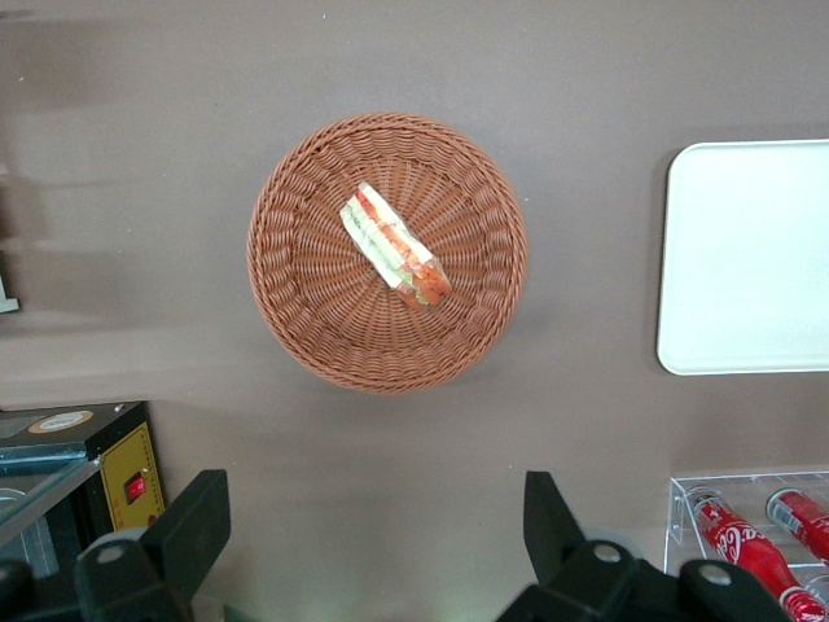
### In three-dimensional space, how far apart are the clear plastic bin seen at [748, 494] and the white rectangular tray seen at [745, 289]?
Straight line: 27 cm.

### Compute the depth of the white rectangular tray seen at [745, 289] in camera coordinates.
Roughly 58 cm.

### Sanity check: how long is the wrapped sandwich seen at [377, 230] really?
Probably 15 cm.

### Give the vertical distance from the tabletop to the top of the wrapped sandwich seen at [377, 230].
Its top is 13 cm up.

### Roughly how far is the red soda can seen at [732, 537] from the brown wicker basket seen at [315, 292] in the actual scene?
I'd say 54 cm.

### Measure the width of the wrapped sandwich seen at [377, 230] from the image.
It measures about 4 cm.

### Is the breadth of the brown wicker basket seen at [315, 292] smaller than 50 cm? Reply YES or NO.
YES

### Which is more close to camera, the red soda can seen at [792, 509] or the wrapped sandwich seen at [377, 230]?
Should be the wrapped sandwich.

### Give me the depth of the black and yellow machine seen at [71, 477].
I'd estimate 47 cm.

